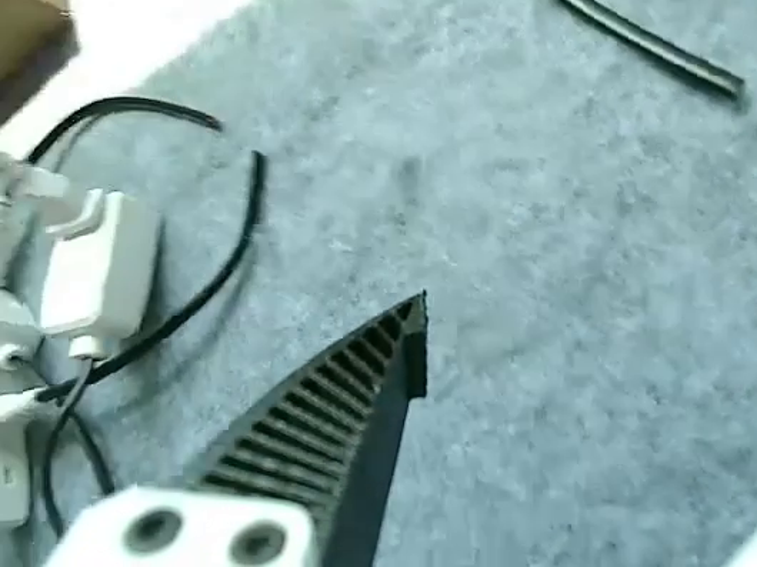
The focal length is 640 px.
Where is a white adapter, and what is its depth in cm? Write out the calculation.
Location: (103, 259)
Endpoints: (88, 357), (108, 193)
Size in pixels = sqrt((108 - 88)^2 + (357 - 193)^2) = 165 px
Actual size ≈ 5.5 cm
Distance = focal length * actual size / size in pixels = 640 * 5.5 / 165 = 21.3 cm
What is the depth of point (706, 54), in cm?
15.2
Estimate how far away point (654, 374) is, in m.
0.148
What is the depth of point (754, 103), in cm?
14.6
